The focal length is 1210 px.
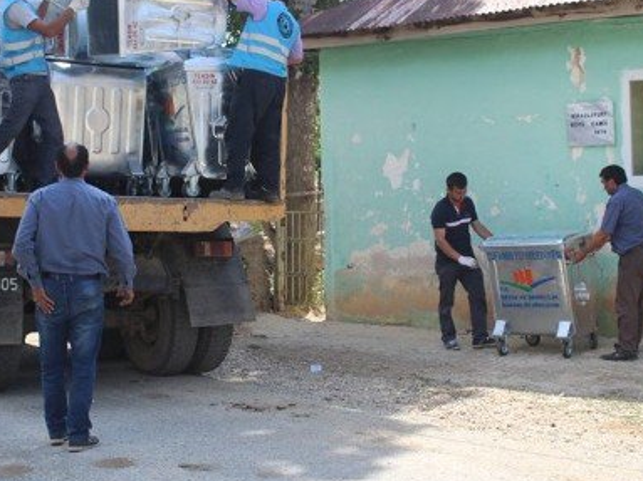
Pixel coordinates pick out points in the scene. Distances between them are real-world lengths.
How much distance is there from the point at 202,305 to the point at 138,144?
4.18 feet

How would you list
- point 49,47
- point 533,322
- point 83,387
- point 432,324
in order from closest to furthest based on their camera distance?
1. point 83,387
2. point 49,47
3. point 533,322
4. point 432,324

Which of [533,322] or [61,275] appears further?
[533,322]

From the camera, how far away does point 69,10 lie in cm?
812

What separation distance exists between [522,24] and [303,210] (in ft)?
13.5

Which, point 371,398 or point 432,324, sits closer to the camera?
point 371,398

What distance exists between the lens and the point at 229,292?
9065 mm

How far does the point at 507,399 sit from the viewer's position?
8.56 m

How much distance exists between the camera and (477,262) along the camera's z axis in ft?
37.1

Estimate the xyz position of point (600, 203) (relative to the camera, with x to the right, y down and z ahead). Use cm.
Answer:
(259, -34, 1121)

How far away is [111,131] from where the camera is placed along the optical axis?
855 centimetres

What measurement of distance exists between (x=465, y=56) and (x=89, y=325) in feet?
21.0

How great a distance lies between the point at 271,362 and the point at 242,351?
2.45ft

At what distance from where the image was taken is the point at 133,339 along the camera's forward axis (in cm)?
989

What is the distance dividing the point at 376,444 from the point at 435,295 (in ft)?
18.4

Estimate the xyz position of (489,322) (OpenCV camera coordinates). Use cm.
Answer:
(166, 81, 1194)

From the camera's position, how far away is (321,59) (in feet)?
44.2

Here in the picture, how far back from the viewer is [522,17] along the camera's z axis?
36.6 ft

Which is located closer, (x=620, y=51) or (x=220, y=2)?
(x=220, y=2)

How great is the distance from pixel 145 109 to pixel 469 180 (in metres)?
4.43

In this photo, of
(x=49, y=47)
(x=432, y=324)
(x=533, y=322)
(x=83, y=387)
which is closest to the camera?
(x=83, y=387)

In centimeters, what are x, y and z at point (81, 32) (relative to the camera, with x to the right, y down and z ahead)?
(-172, -149, 863)

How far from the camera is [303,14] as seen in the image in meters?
15.7
